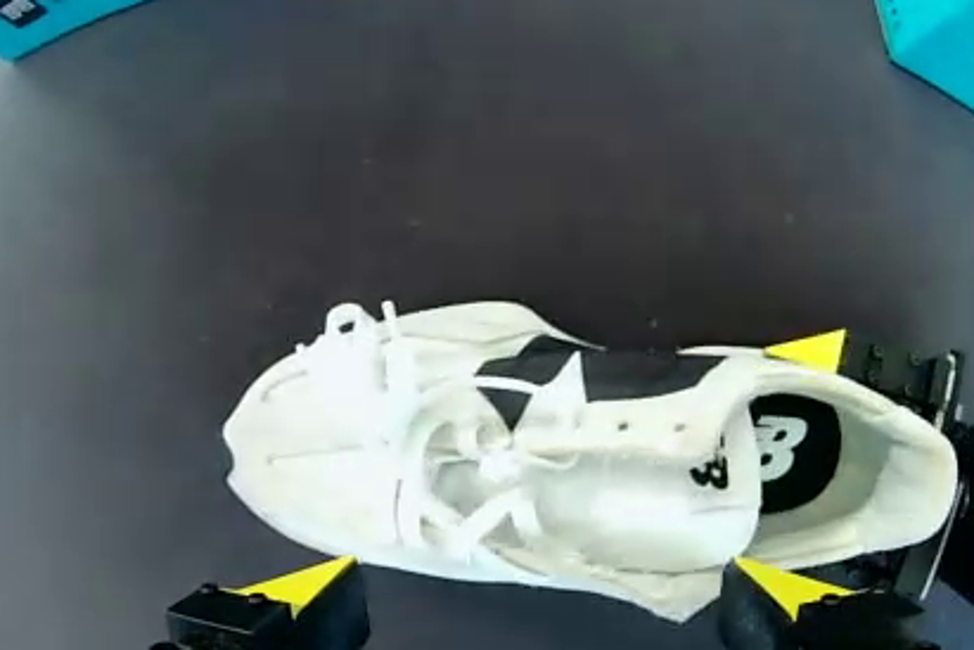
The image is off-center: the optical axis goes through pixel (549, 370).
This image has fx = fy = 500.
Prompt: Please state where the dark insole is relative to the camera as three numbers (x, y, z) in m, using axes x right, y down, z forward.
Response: [0.113, 0.035, 0.203]

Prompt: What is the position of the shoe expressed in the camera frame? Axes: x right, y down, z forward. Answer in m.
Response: [0.009, 0.025, 0.147]

